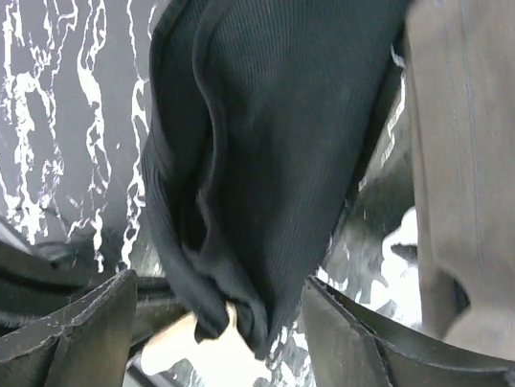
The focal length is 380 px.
does the gripper's pointing line pass within 1 inch of the black cloth at (x=266, y=85) -> no
What is the remaining forward travel for the fingers to reach the black cloth at (x=266, y=85)? (in inches) Just the number. -> 2.9
